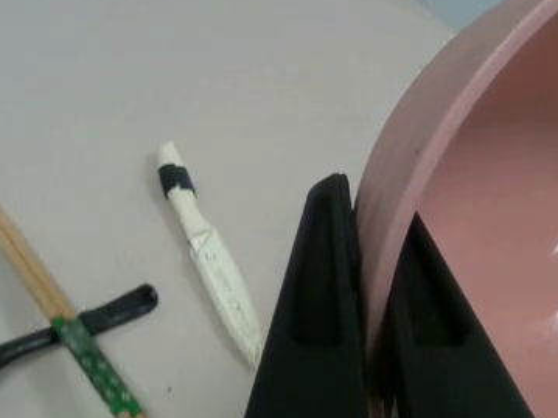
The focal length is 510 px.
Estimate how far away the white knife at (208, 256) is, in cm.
36.6
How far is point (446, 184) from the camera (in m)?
0.138
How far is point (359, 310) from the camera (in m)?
0.084
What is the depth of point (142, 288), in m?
0.329
